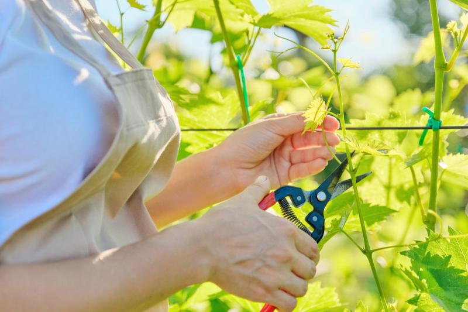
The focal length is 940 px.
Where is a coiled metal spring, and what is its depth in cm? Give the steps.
Position in the image: (292, 216)
Opposite edges: (278, 200), (310, 236)
Apparent size = √((310 − 278)² + (236 − 200)²) = 48 px
Physical size ≈ 5.7 cm
Depth = focal length × physical size ÷ apparent size = 940 × 5.7 ÷ 48 = 111.6 cm
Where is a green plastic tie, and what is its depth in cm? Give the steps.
Position in the image: (244, 87)
Opposite edges: (238, 54), (249, 122)
Apparent size = √((249 − 238)² + (122 − 54)²) = 69 px
Physical size ≈ 9.7 cm
Depth = focal length × physical size ÷ apparent size = 940 × 9.7 ÷ 69 = 132.1 cm
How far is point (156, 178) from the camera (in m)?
1.075
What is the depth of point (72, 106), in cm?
90.5
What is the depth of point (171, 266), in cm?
93.2
